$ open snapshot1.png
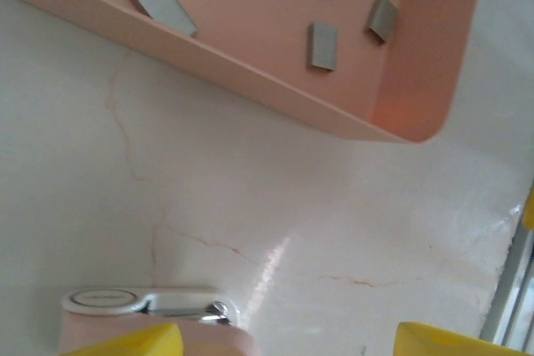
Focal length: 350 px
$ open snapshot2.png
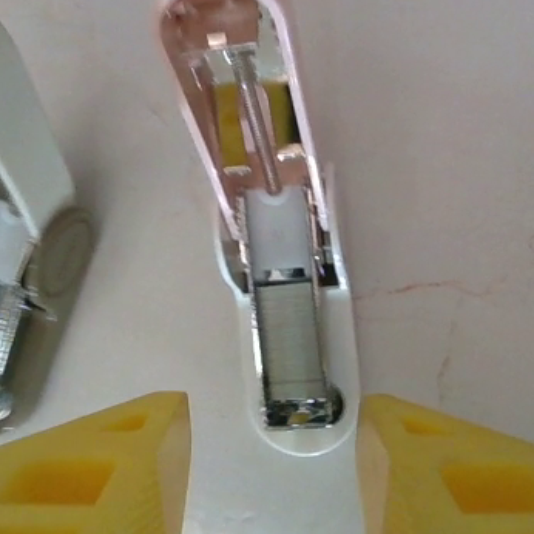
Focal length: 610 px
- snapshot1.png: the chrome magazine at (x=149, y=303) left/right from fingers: left by 5.2 cm
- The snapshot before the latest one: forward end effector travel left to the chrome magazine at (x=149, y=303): 3.2 cm
